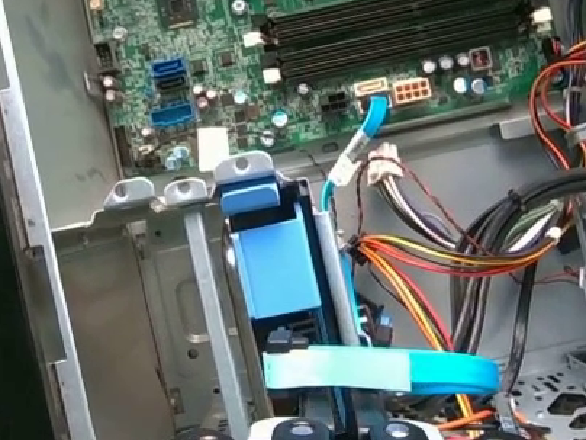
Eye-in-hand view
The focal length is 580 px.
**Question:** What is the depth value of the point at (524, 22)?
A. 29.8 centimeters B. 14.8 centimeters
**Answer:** A. 29.8 centimeters

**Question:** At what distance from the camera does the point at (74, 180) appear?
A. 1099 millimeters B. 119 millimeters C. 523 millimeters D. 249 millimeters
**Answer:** D. 249 millimeters

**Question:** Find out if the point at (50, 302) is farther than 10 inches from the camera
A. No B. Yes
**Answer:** A. No

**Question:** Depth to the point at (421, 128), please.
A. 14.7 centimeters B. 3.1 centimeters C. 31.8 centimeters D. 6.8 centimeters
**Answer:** C. 31.8 centimeters

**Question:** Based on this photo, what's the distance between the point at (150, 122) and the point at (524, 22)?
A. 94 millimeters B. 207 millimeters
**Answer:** B. 207 millimeters

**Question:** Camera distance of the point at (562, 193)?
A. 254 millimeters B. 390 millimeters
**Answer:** A. 254 millimeters

